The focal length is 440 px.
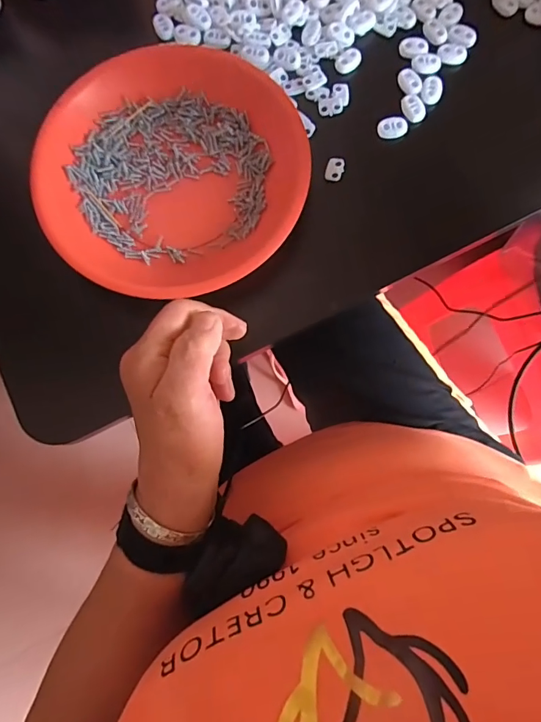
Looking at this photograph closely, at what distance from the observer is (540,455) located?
0.64 m

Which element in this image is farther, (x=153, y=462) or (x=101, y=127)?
(x=101, y=127)

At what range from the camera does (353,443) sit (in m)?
0.38

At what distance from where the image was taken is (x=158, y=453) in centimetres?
24.1

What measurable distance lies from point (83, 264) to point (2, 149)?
283 millimetres

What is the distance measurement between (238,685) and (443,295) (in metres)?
0.62

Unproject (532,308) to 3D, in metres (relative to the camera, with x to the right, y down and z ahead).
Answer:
(0.379, -0.077, 0.633)

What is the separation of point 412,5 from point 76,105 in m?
0.28

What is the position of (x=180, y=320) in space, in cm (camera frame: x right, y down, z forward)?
(-5.1, -2.3, 24.9)

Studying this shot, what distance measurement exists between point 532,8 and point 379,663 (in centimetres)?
47.5

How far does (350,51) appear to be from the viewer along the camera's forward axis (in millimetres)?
350

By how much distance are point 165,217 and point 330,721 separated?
312mm

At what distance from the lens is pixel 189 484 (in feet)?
0.78

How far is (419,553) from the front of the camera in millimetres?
212

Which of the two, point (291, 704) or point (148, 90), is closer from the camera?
point (291, 704)

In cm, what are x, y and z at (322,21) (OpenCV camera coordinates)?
(4.2, -27.6, 35.5)

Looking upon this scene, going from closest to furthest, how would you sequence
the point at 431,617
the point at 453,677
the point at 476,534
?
the point at 453,677 → the point at 431,617 → the point at 476,534

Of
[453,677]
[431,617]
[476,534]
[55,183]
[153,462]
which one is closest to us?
[453,677]

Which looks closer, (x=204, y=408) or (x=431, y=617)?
(x=431, y=617)

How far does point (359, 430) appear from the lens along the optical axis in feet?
1.31

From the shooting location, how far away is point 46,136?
322mm

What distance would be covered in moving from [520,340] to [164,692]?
624 mm

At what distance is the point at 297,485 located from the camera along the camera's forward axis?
13.96 inches
